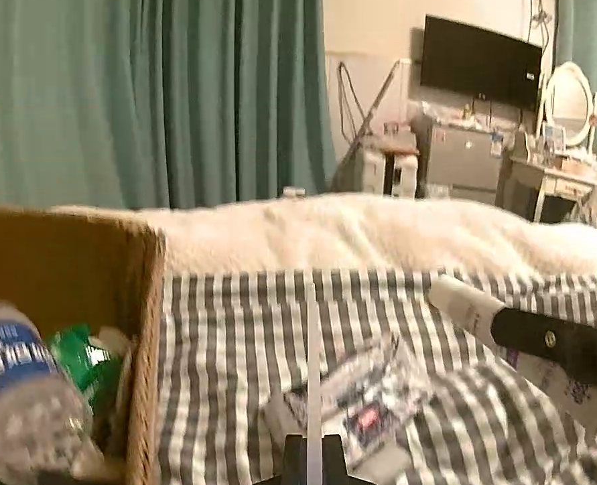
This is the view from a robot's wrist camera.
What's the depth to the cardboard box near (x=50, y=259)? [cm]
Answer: 30.4
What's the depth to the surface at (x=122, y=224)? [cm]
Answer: 31.1
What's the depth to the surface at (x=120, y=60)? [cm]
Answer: 169.2
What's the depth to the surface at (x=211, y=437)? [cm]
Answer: 28.1
